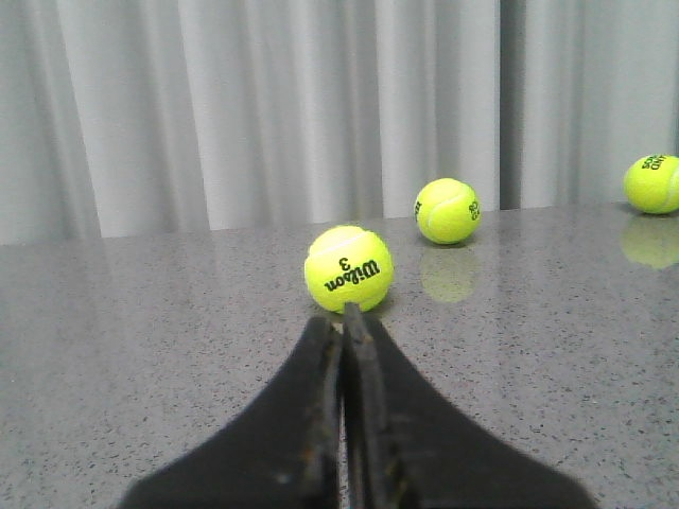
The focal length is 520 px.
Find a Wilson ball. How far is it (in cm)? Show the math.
Position in the image: (348, 268)
Endpoints: (303, 269), (394, 269)
Span in pixels = 394 - 303 = 91 px
Physical span ≈ 6.8 cm
Depth = focal length · physical span / span in pixels = 520 · 6.8 / 91 = 38.9 cm
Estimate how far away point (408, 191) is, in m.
0.67
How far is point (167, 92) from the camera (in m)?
0.66
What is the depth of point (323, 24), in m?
0.62
